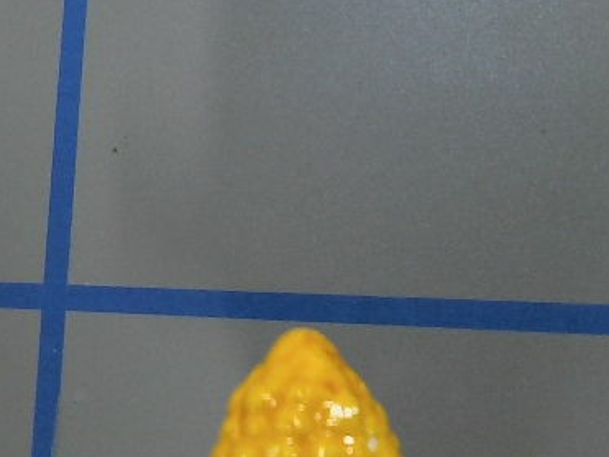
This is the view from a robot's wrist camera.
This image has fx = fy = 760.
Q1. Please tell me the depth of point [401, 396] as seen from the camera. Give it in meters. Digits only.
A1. 0.269

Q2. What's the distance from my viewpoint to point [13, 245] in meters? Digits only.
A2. 0.290

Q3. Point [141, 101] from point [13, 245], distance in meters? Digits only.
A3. 0.076

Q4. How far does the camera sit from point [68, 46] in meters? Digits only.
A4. 0.293

